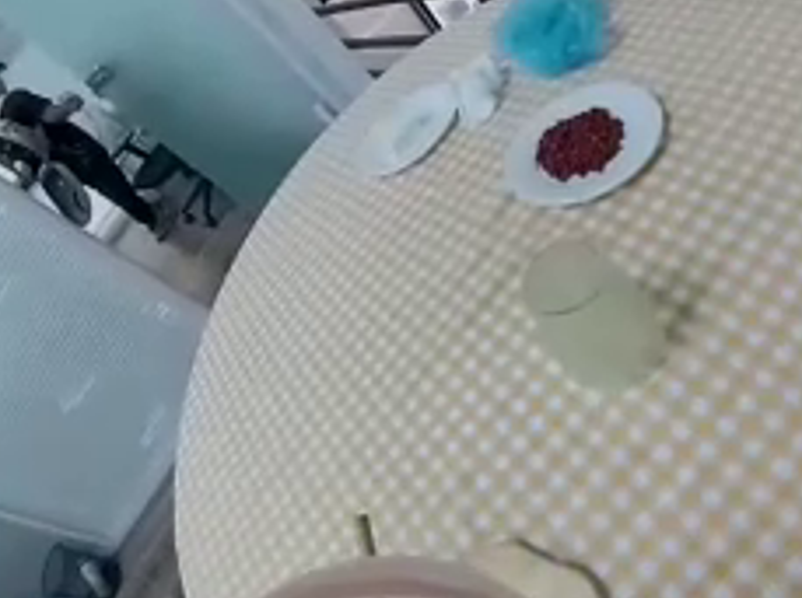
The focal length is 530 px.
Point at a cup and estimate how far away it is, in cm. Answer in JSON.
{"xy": [597, 316], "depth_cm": 29.6}
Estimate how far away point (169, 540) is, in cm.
192.3
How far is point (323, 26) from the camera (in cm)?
165.6
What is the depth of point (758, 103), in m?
0.370
